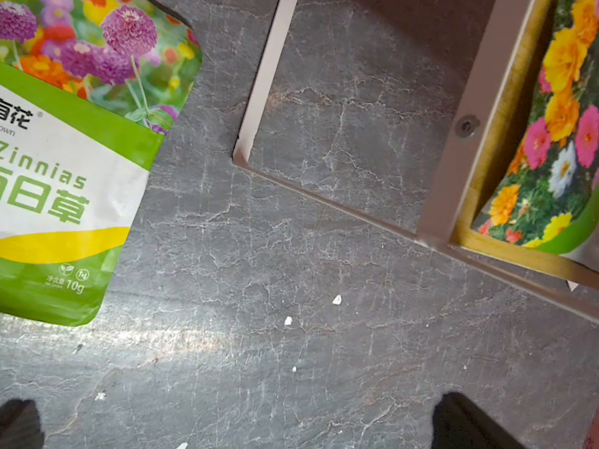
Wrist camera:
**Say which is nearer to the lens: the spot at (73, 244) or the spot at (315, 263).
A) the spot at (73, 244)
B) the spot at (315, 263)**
A

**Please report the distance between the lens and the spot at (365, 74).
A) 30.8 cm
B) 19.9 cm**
A

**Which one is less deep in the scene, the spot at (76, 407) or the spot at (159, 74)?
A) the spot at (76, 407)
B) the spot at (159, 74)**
B

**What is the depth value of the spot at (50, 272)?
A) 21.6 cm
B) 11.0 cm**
A

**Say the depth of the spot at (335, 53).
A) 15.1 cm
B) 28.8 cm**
B

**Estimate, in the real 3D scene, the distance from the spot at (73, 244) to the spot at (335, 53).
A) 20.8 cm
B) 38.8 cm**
A

